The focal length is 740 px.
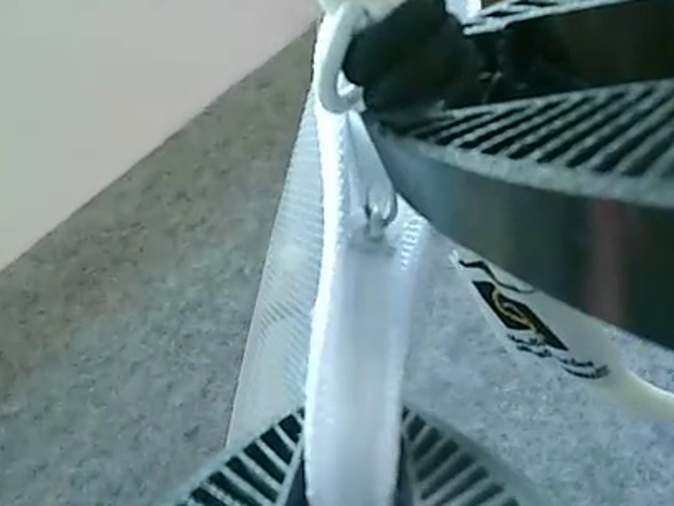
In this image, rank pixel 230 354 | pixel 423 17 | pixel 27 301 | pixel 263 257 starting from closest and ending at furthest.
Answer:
pixel 423 17 → pixel 230 354 → pixel 263 257 → pixel 27 301

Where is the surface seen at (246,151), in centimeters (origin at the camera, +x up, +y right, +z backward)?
(6.6, -5.9, -49.7)

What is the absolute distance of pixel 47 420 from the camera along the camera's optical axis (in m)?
0.37

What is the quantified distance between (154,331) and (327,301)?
0.991 ft

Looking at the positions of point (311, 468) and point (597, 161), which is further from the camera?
point (311, 468)

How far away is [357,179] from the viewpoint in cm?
11.1

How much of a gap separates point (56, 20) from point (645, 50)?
433mm

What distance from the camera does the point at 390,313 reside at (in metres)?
0.11

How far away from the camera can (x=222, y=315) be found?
390 millimetres

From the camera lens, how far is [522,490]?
99 millimetres

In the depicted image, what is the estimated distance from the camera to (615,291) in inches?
2.72

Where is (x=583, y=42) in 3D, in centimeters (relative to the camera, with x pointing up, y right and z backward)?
(3.0, 3.5, -10.7)

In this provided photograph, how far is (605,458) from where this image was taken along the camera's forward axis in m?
0.27

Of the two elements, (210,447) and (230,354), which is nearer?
(210,447)

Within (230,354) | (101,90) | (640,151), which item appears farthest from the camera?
(101,90)

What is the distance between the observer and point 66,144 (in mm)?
491

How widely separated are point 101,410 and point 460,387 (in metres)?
0.18

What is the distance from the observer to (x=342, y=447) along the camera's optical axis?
0.358 ft

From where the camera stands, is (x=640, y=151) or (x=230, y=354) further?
(x=230, y=354)

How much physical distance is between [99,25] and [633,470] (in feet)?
1.32

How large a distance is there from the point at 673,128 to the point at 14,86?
0.45 metres

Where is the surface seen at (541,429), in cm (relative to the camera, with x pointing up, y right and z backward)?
(-6.9, 8.0, -28.7)
